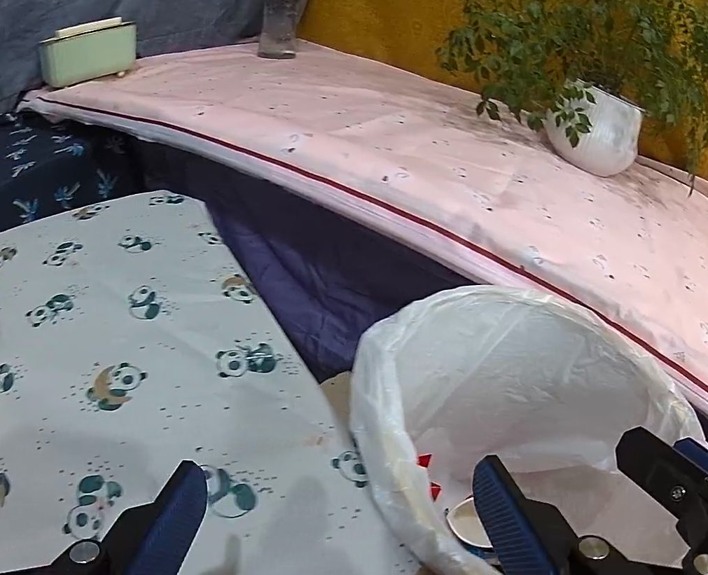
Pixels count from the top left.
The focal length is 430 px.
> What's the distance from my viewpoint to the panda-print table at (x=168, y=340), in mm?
The camera is 242 mm from the panda-print table at (x=168, y=340).
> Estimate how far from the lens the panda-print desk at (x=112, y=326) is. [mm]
Its depth is about 243 mm.
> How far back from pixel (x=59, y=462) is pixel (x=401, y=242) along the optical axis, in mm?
199 mm farther.
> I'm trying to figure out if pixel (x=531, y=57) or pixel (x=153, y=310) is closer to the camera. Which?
Pixel (x=153, y=310) sits closer.
